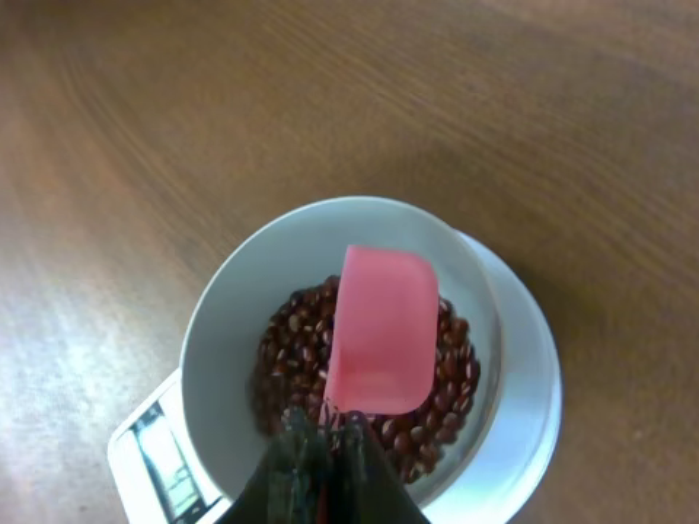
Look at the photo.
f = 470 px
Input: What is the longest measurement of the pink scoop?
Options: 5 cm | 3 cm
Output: 3 cm
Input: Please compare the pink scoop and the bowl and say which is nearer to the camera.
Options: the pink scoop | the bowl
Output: the pink scoop
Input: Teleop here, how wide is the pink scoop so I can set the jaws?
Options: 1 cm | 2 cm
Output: 2 cm
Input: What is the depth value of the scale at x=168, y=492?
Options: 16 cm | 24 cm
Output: 24 cm
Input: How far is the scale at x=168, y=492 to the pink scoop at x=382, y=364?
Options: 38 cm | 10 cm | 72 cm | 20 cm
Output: 20 cm
